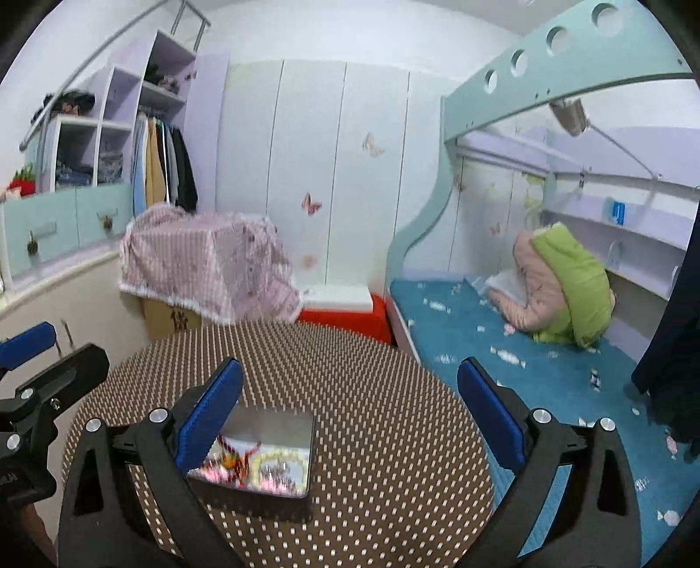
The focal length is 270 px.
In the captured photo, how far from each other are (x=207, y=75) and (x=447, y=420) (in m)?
1.976

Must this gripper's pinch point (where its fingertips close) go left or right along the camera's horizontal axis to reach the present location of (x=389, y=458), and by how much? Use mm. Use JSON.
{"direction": "right", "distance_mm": 44}

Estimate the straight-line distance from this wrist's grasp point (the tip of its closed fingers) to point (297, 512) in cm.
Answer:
14.8

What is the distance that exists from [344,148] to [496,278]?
1.142m

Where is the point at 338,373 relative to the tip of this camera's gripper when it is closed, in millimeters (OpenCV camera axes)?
(-17, 100, 269)

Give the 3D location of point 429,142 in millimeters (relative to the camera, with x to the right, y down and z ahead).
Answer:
(485, -856, 1422)

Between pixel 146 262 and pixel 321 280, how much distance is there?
105.3 cm

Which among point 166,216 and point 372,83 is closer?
point 166,216

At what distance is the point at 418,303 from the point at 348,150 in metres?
0.952

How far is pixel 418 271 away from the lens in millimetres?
1683

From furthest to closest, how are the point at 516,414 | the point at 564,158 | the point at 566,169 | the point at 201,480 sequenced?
the point at 566,169, the point at 564,158, the point at 201,480, the point at 516,414

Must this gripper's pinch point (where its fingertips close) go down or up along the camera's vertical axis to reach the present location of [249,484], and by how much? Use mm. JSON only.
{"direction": "down", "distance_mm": 159}

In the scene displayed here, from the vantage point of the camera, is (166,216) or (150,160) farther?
(166,216)

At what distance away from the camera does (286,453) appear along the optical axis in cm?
24.3

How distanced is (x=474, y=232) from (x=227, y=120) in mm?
1726

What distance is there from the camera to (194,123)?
1.227 metres

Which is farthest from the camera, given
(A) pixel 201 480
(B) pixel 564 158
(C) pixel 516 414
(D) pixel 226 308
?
(B) pixel 564 158

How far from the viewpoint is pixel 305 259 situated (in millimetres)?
1647

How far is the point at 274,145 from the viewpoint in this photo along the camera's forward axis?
4.598 ft

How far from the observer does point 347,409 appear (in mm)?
326

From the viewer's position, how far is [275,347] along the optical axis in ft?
1.483

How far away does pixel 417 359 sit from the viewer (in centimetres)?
97.7

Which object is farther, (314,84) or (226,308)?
(314,84)

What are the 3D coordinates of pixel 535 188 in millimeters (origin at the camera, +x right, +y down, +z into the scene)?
(1316, -679, 1494)

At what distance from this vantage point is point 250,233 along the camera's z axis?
1.214 m

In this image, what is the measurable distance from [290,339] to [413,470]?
12.58 inches

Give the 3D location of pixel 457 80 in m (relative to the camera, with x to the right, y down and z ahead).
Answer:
(0.697, -1.318, 1.272)
